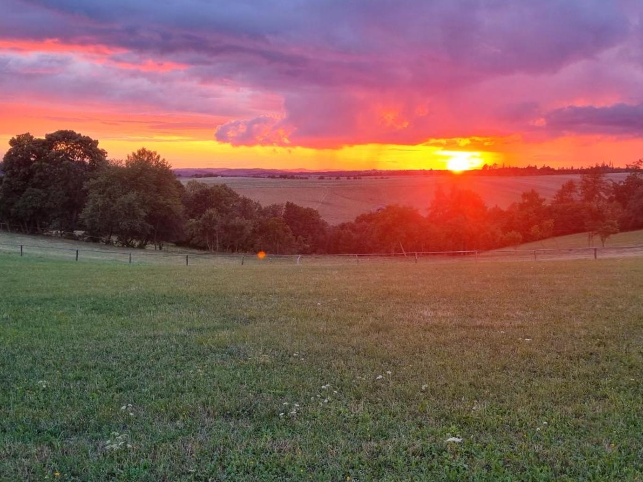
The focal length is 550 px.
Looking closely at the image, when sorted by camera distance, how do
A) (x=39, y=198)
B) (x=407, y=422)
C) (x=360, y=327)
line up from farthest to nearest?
(x=39, y=198) → (x=360, y=327) → (x=407, y=422)

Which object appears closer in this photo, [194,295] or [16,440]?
[16,440]

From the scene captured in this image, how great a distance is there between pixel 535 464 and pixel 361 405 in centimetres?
251

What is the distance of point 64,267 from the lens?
31161mm

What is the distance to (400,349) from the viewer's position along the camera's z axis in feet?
36.5

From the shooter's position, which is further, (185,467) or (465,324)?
(465,324)

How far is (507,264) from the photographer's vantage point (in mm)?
37894

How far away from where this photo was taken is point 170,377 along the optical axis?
9359 millimetres

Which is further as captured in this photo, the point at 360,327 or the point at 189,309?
the point at 189,309

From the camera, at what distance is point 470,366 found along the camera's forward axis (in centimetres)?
987

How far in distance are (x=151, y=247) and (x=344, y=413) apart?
2739 inches

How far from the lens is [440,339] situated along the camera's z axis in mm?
12053

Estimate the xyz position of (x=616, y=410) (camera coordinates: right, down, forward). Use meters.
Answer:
(4.06, 2.33, 7.61)

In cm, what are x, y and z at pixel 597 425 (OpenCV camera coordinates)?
(354, 235, 711)

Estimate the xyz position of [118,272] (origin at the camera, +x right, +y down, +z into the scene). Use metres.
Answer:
(-10.39, 1.56, 29.33)

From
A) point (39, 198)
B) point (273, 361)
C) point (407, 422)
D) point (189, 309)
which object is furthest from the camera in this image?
point (39, 198)

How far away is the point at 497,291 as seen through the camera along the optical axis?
19.6 metres

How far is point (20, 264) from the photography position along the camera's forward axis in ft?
102

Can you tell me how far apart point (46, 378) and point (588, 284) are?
19.0m

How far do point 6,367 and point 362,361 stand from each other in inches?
239

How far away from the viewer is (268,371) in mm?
9690

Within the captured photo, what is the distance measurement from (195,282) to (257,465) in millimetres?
17682

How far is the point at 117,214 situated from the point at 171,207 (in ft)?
24.9
